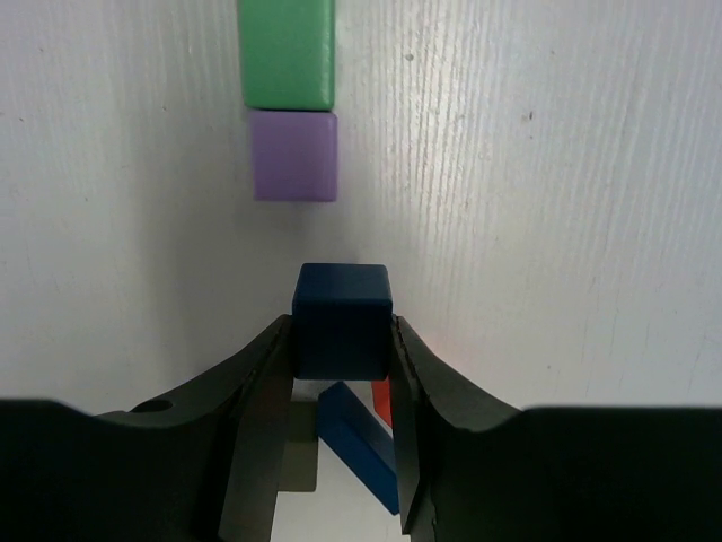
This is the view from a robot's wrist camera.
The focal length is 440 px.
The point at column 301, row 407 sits 20.9cm from the camera.
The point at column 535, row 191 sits 18.8cm from the camera.
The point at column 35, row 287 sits 19.1cm from the camera.
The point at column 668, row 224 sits 19.5cm from the camera.
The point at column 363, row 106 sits 17.4cm from the camera.
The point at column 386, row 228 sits 19.0cm from the camera.
